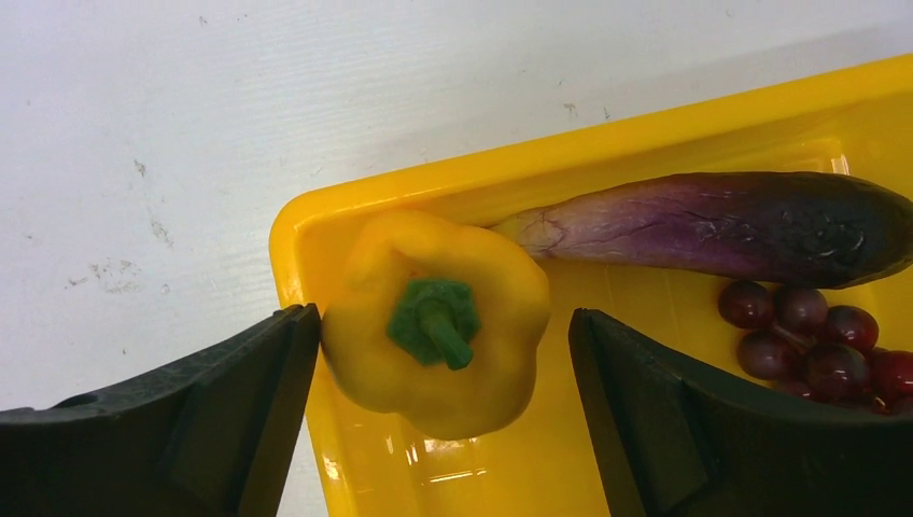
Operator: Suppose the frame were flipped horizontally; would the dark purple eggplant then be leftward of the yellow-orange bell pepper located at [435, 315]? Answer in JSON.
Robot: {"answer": "yes"}
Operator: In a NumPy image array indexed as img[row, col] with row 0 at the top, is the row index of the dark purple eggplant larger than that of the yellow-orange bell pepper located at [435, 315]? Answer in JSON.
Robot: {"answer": "no"}
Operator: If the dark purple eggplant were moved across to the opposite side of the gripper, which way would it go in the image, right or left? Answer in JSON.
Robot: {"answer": "left"}
